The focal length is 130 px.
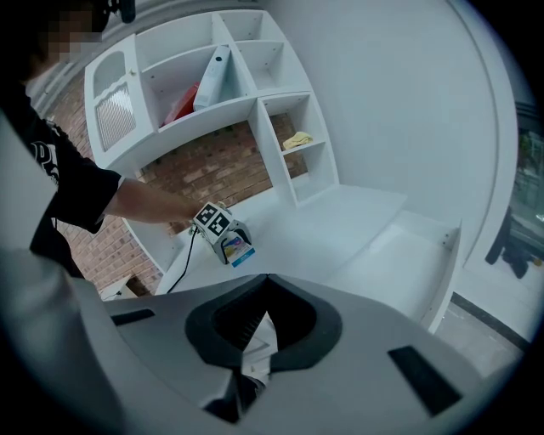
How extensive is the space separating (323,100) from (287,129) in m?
0.368

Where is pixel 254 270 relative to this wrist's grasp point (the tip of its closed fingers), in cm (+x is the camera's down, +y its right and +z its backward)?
(10.4, -3.4, -23.1)

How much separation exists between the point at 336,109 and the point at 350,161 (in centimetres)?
37.4

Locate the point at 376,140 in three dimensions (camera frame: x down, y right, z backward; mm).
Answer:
(-415, 606, -537)

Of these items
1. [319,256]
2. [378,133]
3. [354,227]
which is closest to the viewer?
[319,256]

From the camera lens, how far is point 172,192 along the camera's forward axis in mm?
652

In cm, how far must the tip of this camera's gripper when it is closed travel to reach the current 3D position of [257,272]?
24.7

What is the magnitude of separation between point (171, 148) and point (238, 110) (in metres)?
0.386

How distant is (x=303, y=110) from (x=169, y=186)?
2.827ft

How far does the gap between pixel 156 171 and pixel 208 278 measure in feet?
2.236

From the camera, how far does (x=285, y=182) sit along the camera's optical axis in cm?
58.2

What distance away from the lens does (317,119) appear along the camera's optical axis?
52.3cm

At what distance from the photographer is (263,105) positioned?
42.5cm

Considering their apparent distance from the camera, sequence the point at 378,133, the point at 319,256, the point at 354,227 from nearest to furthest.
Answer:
1. the point at 319,256
2. the point at 354,227
3. the point at 378,133

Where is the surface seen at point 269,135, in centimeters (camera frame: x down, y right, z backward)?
(-33.4, -0.1, -49.4)

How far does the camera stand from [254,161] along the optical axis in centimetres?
76.6

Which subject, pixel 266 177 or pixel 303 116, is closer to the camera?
pixel 303 116

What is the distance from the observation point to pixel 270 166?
0.645 metres

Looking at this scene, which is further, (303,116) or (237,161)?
(237,161)

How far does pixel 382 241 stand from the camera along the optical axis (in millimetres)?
373

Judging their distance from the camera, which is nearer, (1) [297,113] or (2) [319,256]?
(2) [319,256]

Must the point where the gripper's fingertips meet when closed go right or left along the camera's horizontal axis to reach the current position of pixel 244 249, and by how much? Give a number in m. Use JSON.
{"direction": "left", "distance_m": 0.076}

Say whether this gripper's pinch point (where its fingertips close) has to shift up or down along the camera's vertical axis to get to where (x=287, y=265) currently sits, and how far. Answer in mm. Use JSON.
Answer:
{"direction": "down", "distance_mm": 80}

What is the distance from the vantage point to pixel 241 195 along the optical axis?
0.800m

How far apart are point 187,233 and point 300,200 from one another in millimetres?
669

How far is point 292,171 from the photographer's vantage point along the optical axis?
867 millimetres

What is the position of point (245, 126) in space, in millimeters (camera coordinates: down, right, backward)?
(-533, -146, -681)
